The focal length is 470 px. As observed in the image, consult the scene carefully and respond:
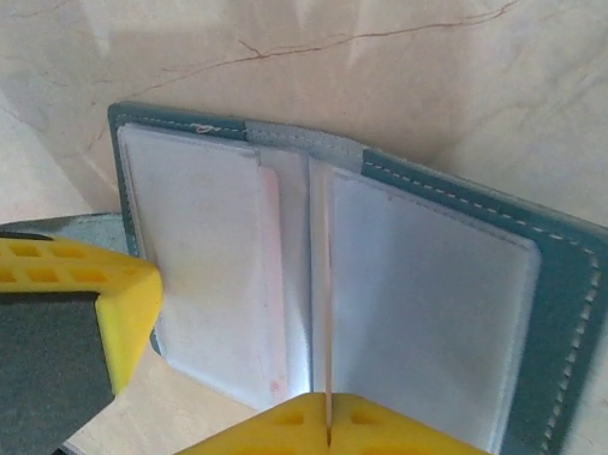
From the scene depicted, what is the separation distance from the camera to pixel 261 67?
4.95 inches

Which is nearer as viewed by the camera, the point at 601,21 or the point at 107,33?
the point at 601,21

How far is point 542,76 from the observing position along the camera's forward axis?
0.300 feet

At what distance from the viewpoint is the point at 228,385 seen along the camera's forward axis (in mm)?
167

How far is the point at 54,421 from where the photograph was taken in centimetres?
12.8

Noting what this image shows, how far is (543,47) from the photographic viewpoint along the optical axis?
8.9 centimetres

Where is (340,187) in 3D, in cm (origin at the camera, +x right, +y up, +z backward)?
(0.9, 1.0, -11.7)

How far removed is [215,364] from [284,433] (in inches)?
3.92

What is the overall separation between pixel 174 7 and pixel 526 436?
0.14 metres

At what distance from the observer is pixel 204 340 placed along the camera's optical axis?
16.5 cm

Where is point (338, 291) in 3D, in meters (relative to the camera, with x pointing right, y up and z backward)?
(0.009, -0.017, -0.127)

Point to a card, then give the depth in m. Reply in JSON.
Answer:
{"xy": [327, 313], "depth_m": 0.128}

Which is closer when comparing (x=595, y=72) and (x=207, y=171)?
(x=595, y=72)

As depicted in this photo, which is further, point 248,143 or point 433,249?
point 248,143

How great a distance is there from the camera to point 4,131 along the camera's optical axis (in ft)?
0.68

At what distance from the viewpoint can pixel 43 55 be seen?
0.17m

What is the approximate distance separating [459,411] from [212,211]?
0.09m
